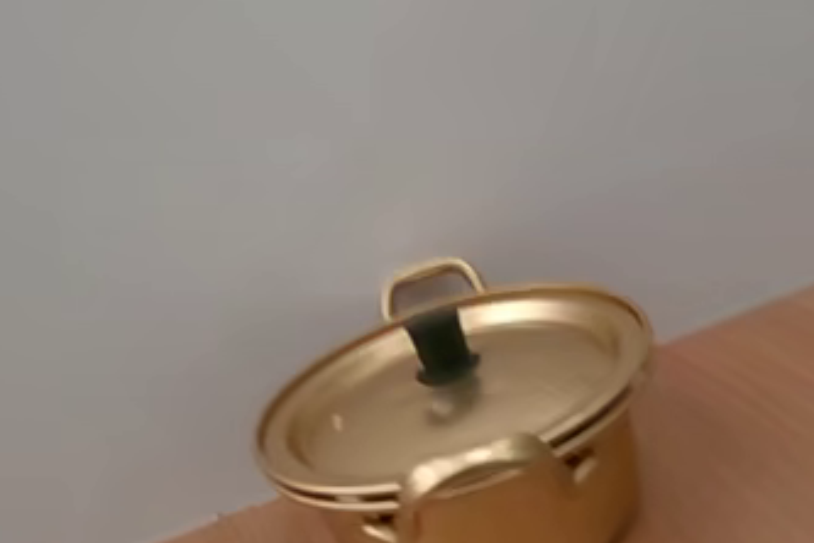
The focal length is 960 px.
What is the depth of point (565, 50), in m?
0.469
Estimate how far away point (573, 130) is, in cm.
48.6
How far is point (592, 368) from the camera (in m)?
0.377
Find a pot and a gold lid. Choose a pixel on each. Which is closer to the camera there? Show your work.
Pot: at (446, 475), depth: about 30.1 cm
Gold lid: at (353, 424), depth: about 38.8 cm
Comparison: 30.1 < 38.8
Closer: pot
